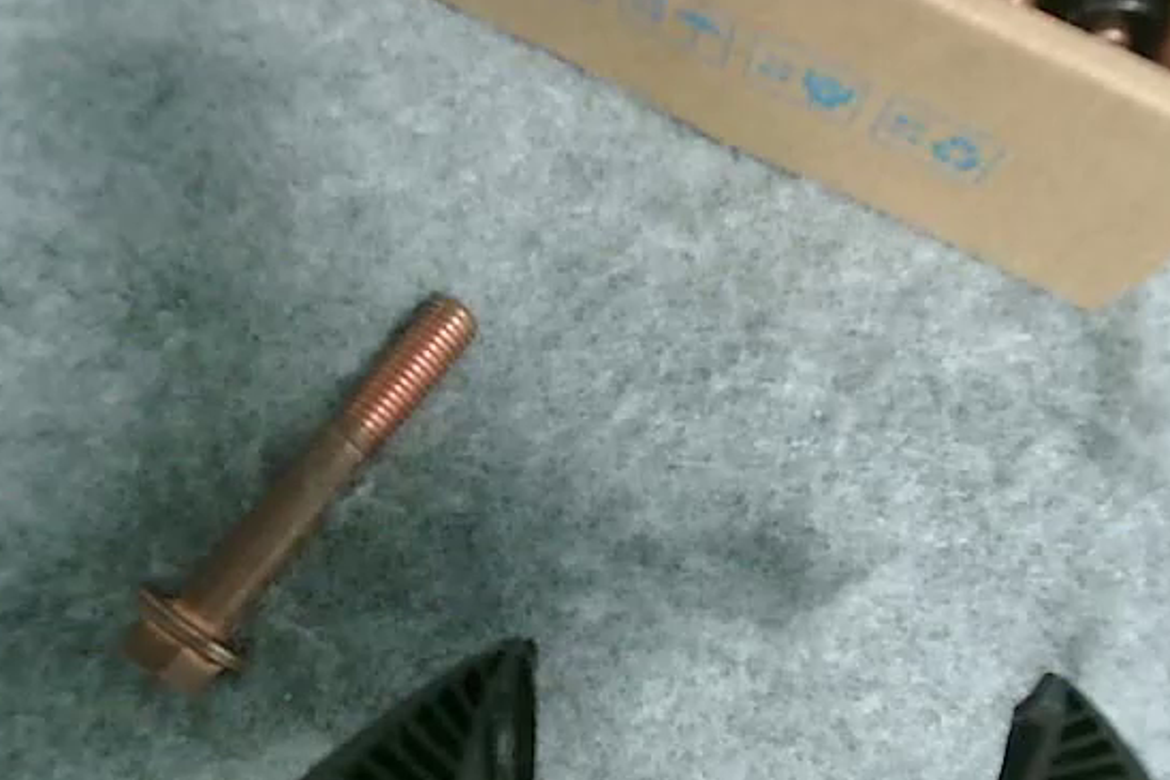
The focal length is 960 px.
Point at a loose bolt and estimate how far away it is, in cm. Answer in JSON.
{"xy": [295, 498], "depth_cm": 15.0}
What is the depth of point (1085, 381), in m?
0.170
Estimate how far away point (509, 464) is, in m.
0.160
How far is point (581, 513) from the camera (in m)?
0.159
